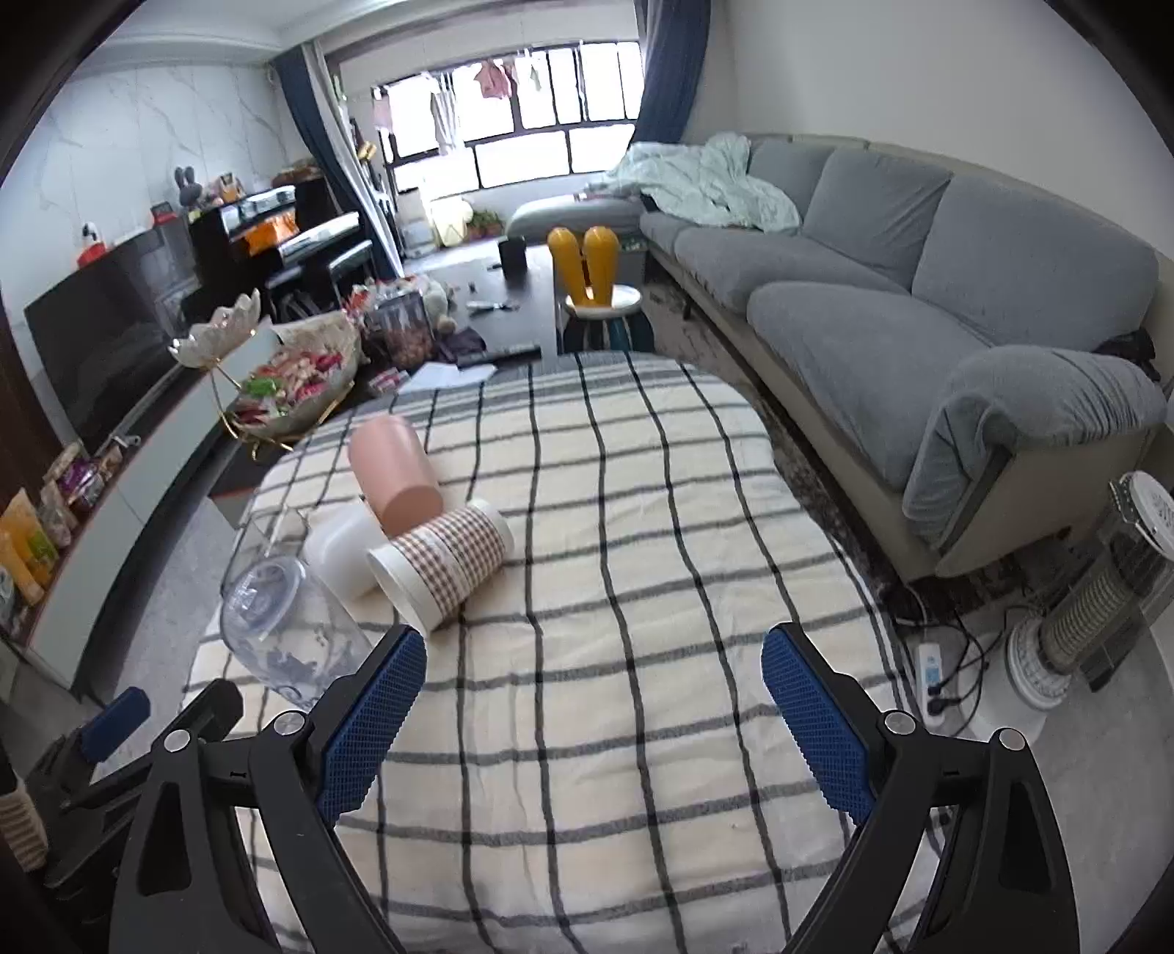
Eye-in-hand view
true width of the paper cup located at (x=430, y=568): 5.7 cm
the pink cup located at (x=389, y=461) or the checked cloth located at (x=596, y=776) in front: The checked cloth
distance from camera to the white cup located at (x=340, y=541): 29.6 cm
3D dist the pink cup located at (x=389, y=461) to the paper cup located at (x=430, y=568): 12.8 cm
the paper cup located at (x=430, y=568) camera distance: 27.4 cm
